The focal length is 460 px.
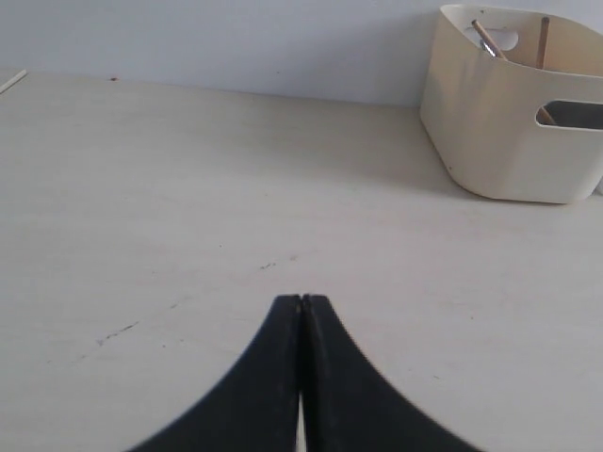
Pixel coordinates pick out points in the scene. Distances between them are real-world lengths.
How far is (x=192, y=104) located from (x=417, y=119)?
12.20 inches

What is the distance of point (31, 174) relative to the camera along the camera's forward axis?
46.1cm

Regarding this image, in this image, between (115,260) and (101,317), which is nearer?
(101,317)

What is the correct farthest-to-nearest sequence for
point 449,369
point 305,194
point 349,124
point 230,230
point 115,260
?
point 349,124 > point 305,194 > point 230,230 > point 115,260 > point 449,369

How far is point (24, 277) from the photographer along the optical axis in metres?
0.353

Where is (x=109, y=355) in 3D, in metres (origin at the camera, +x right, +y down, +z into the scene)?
(-0.124, 0.098, 0.305)

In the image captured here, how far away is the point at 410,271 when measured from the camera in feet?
1.284

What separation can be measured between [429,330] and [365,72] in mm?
417

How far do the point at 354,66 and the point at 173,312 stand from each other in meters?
0.445

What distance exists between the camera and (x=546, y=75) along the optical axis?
1.311 ft

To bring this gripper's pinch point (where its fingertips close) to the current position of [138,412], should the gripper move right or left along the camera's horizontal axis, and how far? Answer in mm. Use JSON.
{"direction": "left", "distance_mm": 96}

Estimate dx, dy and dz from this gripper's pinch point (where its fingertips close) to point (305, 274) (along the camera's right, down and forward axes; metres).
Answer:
(0.003, 0.025, 0.258)

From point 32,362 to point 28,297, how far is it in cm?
5.9

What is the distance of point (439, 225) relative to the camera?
44.8 cm

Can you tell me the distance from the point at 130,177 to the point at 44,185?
3.03 inches

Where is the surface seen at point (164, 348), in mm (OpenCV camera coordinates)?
(-90, 96, 312)

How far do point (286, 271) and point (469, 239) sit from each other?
0.179m

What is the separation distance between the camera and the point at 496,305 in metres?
0.369

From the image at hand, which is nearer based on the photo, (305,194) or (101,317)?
(101,317)

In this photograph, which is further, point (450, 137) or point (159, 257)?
point (450, 137)

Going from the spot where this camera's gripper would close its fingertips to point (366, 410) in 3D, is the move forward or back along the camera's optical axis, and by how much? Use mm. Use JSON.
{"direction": "back", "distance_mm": 51}

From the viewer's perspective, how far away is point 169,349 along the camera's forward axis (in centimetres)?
31.1

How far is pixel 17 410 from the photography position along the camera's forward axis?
270mm

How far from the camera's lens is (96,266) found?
36.7cm

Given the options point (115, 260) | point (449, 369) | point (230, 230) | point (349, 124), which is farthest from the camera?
point (349, 124)

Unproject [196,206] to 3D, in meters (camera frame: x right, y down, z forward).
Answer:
(-0.098, 0.001, 0.441)

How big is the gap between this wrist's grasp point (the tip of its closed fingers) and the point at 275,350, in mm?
33
